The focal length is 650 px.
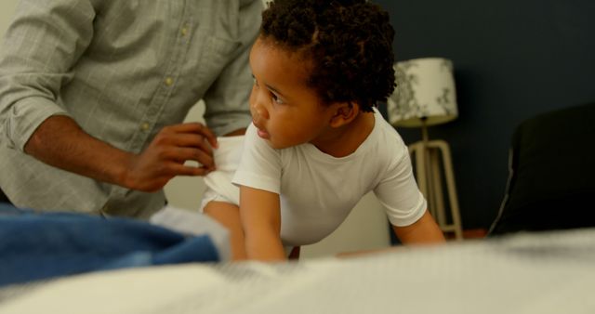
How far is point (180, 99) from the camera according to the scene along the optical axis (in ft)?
5.21

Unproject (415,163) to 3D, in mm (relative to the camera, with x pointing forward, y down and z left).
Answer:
(3262, 35, -589)

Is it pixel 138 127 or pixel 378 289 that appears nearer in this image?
pixel 378 289

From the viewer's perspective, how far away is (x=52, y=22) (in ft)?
4.53

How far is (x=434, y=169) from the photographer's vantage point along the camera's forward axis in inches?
120

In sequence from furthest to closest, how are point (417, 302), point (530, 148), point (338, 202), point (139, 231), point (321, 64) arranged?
point (530, 148) > point (338, 202) > point (321, 64) > point (139, 231) > point (417, 302)

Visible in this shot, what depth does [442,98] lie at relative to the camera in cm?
286

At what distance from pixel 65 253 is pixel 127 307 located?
9cm

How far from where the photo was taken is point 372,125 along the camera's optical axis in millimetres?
1189

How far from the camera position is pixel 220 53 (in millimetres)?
1612

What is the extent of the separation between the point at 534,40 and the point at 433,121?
1.85 ft

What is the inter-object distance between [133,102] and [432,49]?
6.71 ft

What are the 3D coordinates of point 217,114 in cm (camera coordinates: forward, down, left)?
(170, -11, 21)

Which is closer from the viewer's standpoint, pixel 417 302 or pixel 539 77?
pixel 417 302

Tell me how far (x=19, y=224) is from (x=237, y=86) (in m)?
1.34

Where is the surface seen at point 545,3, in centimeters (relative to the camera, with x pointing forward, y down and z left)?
(283, -67, -108)

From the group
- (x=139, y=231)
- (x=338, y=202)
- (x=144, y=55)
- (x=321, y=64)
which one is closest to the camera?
(x=139, y=231)

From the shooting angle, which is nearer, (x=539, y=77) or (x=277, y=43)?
(x=277, y=43)

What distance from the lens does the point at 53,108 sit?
1.32 meters

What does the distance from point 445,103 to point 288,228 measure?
1.80m

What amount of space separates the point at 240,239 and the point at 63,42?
64cm

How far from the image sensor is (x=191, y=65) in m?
1.56

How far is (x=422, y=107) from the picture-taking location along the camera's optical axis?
2854 millimetres
